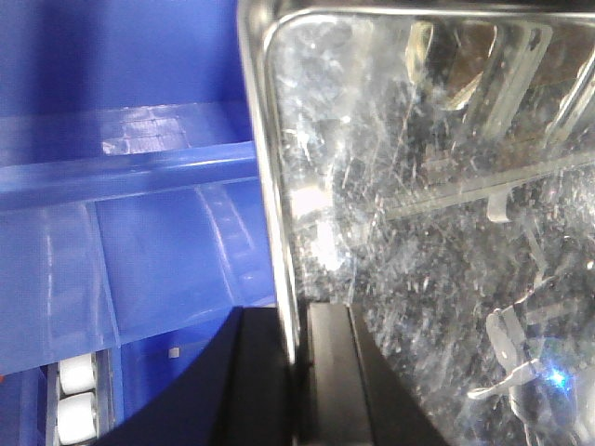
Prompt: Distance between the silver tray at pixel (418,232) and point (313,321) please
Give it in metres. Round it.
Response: ~0.07 m

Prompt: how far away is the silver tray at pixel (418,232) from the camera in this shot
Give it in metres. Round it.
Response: ~0.16 m

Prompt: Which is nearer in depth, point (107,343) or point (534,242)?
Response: point (534,242)

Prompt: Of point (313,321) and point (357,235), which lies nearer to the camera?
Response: point (313,321)

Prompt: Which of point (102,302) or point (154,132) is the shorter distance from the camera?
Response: point (102,302)

